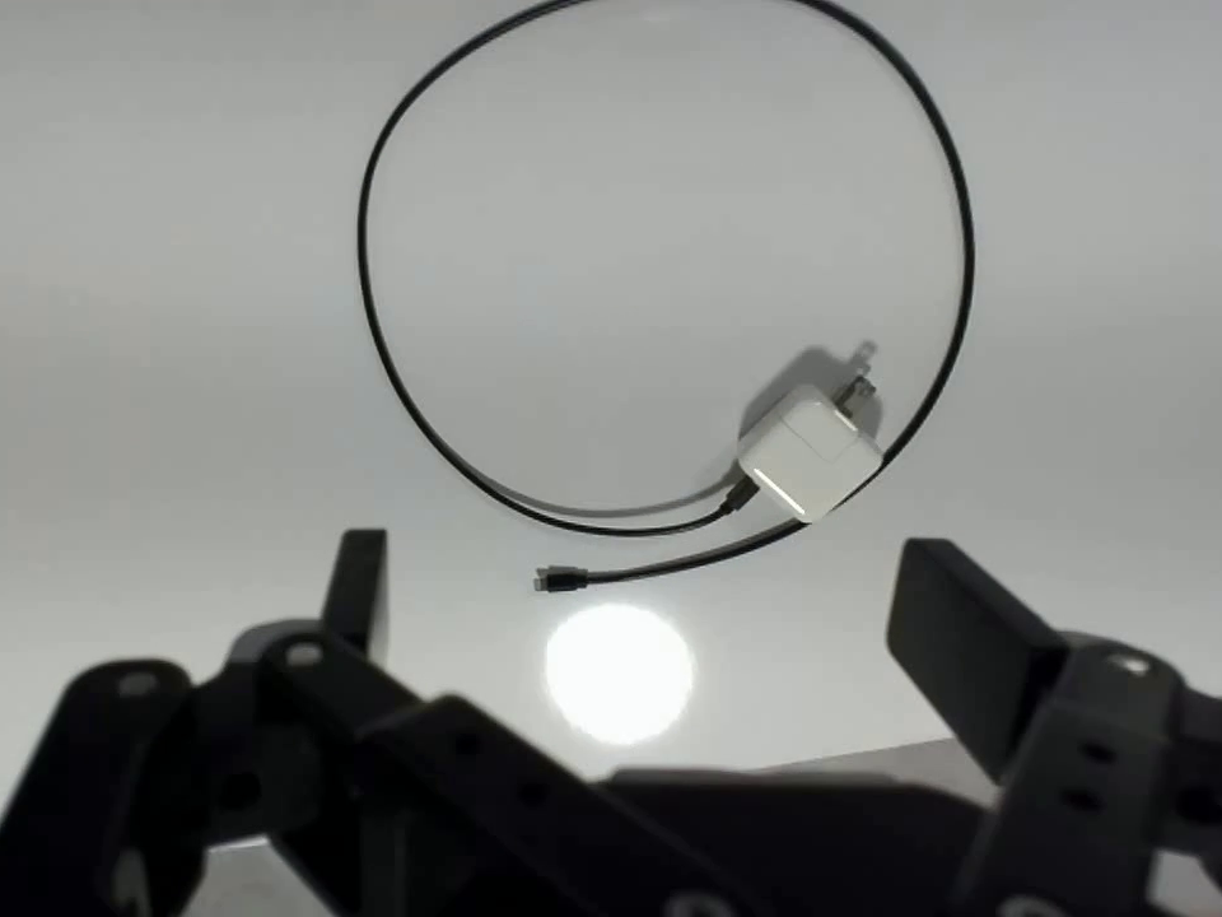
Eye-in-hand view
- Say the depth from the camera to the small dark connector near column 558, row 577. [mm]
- 470 millimeters.
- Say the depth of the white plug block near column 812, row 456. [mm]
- 404 millimeters.
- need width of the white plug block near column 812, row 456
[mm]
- 48 millimeters.
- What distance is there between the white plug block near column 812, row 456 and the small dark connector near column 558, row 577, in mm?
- 137 millimeters.
